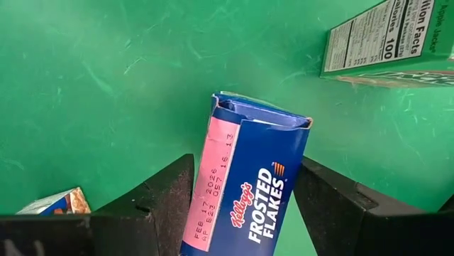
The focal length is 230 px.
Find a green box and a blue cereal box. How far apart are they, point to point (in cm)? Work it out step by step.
Green box: at (390, 49), depth ≈ 12.2 cm
Blue cereal box: at (256, 139), depth ≈ 8.5 cm
Difference across the image ≈ 9.0 cm
Depth difference = 12.2 - 8.5 = 3.7 cm
Total distance = √(difference across the image² + depth difference²) = √(9.0² + 3.7²) = 9.7 cm
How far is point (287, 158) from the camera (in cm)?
8.7
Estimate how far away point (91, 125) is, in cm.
20.1
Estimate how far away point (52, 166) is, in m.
0.204
